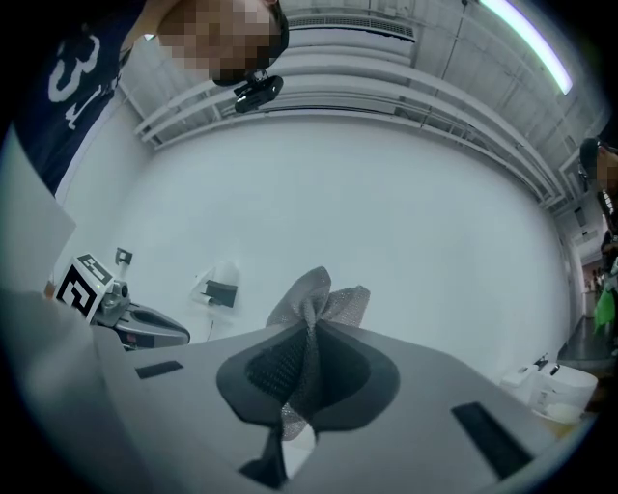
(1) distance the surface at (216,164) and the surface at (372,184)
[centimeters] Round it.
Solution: 123 centimeters
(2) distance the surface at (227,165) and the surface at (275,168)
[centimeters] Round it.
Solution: 45 centimeters
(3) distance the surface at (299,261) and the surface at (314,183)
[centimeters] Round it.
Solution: 49 centimeters
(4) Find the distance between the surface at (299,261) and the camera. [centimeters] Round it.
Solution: 68 centimeters
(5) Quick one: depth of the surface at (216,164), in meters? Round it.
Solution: 1.01 meters
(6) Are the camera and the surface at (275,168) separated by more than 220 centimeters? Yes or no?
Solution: no
